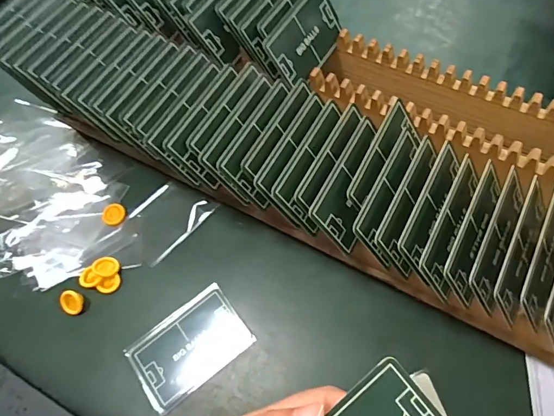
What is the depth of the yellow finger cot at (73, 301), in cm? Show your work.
Edge pixels: (71, 289), (72, 316)
Real size ~ 2.2 cm
Size in the image = sqrt((72 - 71)**2 + (316 - 289)**2) = 27 px
Focal length ~ 380 px
Depth = focal length * real size / size in the image = 380 * 2.2 / 27 = 31.0 cm
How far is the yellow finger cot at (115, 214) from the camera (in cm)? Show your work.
Edge pixels: (101, 214), (126, 214)
Real size ~ 2.3 cm
Size in the image = 126 - 101 = 25 px
Depth = focal length * real size / size in the image = 380 * 2.3 / 25 = 35.0 cm
